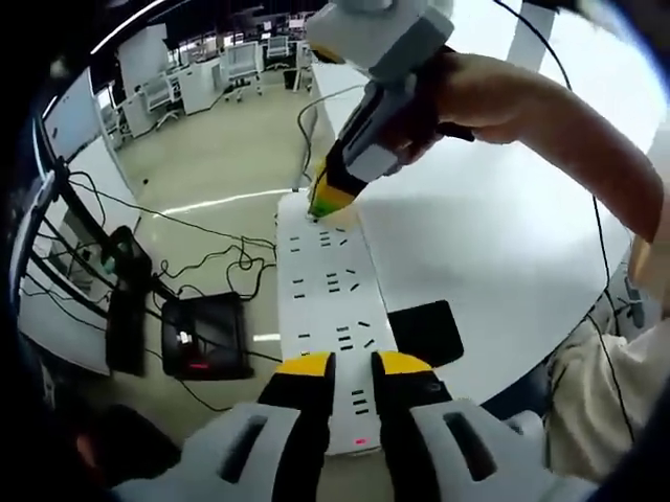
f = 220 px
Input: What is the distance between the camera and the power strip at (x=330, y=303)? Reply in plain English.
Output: It's 14.5 centimeters away.
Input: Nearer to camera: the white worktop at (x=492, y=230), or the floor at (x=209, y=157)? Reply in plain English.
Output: The white worktop.
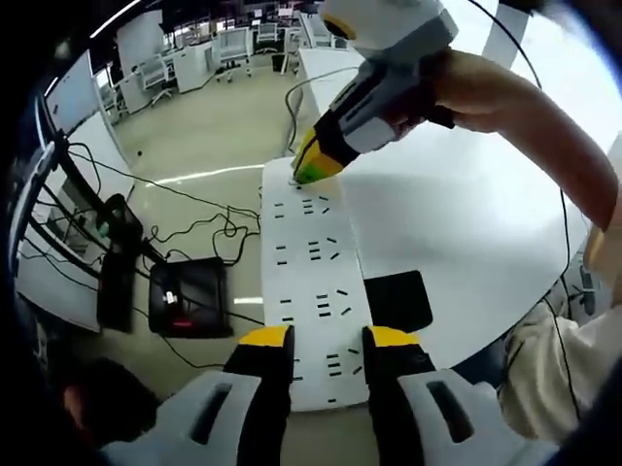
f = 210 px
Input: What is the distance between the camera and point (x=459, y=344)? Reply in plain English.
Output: It's 13.5 centimeters away.
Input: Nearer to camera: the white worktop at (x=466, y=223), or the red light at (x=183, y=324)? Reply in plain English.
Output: The white worktop.
